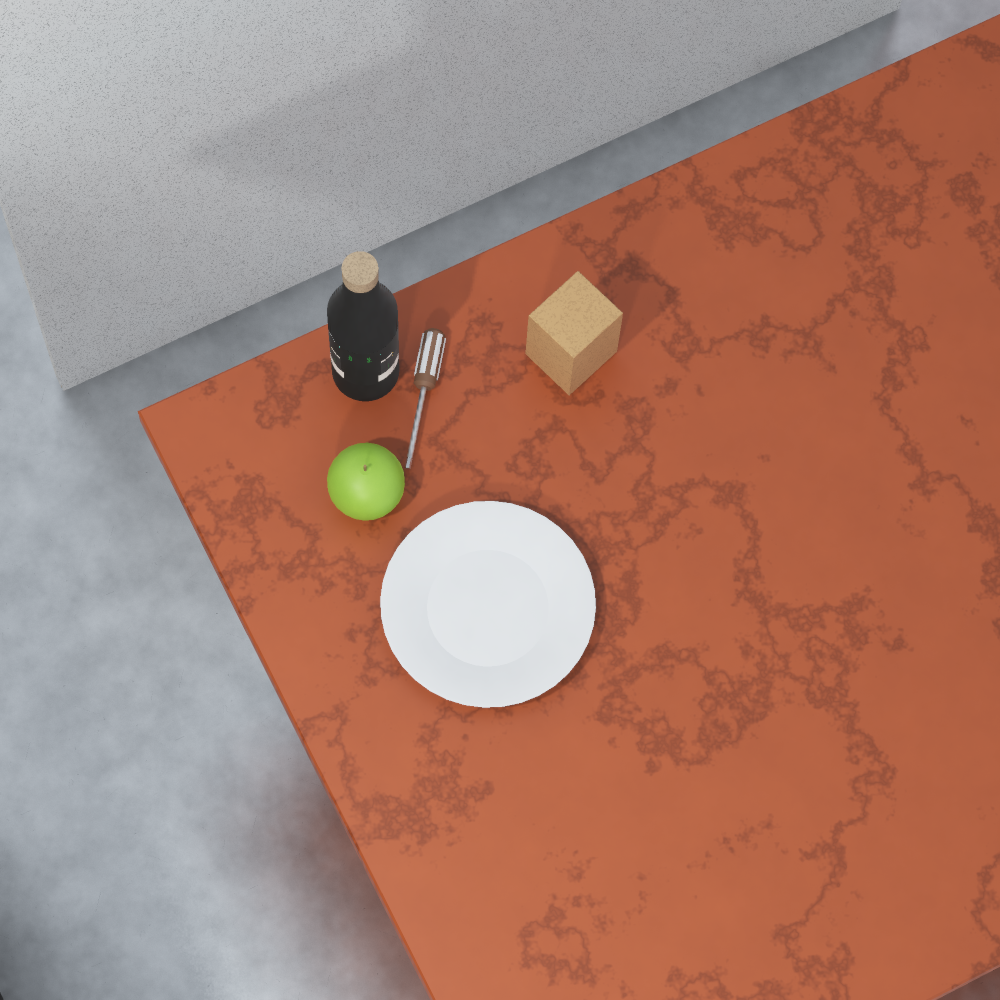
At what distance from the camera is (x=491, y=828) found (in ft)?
8.444

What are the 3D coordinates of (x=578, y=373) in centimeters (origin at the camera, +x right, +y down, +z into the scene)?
(6.9, -11.1, 266.5)

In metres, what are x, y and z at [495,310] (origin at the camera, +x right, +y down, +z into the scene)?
(-0.004, -0.170, 2.724)

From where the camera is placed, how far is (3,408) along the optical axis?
349.1 cm

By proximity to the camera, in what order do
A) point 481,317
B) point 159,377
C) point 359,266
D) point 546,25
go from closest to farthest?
point 359,266 < point 481,317 < point 546,25 < point 159,377

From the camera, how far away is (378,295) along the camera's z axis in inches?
99.41

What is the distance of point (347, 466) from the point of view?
8.568 ft

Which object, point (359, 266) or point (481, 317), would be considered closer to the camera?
point (359, 266)

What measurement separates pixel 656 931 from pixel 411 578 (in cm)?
36.9

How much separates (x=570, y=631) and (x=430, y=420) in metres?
0.232

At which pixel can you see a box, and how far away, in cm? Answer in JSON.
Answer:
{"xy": [573, 332], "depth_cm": 261.9}

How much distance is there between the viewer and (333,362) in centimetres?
264.8

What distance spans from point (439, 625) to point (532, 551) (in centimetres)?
10.4

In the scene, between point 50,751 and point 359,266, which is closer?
point 359,266

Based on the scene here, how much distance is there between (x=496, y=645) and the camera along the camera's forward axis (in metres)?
2.621

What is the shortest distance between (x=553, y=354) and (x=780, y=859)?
477mm

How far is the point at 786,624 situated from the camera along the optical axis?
263.7 centimetres

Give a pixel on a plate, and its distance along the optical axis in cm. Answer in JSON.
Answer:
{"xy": [488, 604], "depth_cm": 263.2}

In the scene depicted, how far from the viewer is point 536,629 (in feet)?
8.616
